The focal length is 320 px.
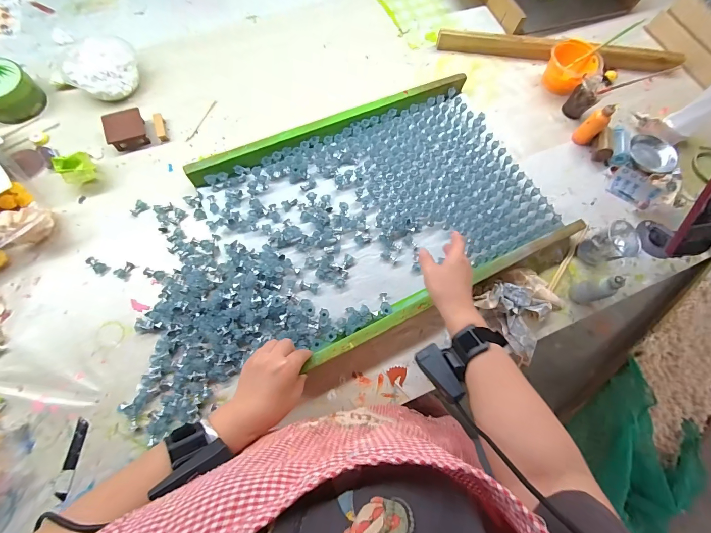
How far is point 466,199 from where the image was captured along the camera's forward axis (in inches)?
24.28

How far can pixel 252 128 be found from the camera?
2.141 feet

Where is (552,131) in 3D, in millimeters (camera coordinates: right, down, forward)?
(441, -302, 716)

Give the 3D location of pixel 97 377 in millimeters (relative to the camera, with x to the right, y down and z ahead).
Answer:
(-381, 163, 471)

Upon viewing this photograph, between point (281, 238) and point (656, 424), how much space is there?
1.74 metres

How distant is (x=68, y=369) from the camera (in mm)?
469

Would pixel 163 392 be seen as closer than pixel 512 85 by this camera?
Yes

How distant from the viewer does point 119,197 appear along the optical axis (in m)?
0.56

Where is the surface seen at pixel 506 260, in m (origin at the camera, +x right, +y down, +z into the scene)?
(0.264, -0.010, 0.560)

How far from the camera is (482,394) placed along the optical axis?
362mm

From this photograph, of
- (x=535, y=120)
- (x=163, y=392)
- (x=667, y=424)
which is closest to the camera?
(x=163, y=392)

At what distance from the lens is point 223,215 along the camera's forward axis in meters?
0.56

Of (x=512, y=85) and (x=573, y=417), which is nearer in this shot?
(x=512, y=85)

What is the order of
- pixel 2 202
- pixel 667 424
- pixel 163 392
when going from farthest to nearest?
pixel 667 424 → pixel 2 202 → pixel 163 392

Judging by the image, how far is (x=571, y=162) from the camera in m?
0.69

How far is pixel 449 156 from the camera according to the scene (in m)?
0.64

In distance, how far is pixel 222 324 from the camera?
0.49 m

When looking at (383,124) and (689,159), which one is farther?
(689,159)

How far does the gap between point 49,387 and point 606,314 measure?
6.565 ft

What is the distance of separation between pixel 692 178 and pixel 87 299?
4.034ft

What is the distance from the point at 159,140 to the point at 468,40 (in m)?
0.73

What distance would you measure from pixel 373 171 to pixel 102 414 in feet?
1.90

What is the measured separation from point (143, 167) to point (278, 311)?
14.94 inches
